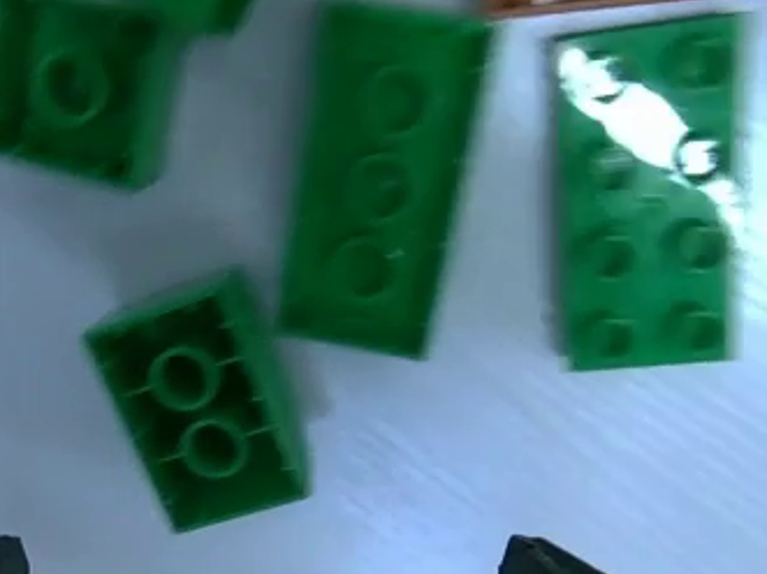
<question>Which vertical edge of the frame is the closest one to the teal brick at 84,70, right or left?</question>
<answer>left</answer>
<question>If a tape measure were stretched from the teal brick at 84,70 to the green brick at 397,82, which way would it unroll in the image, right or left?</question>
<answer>right</answer>
